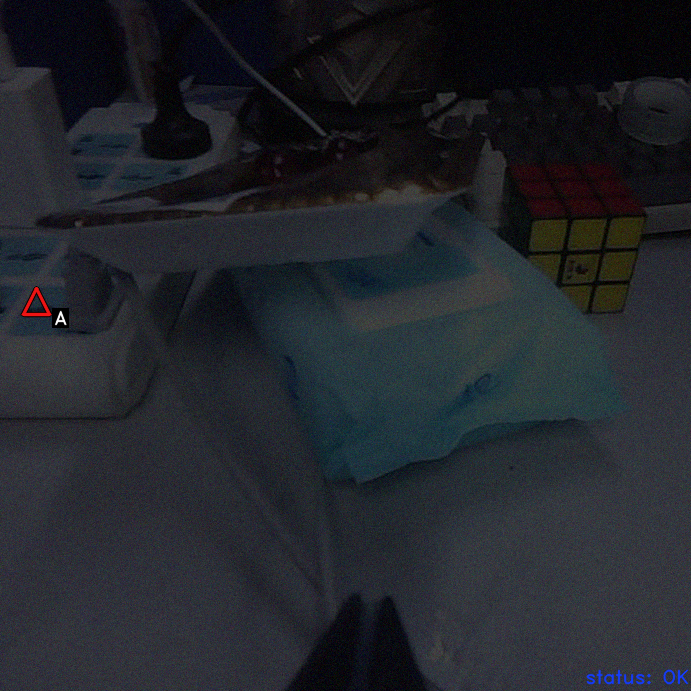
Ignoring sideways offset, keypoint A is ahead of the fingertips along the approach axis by 197 millimeters.
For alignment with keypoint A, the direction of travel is left.
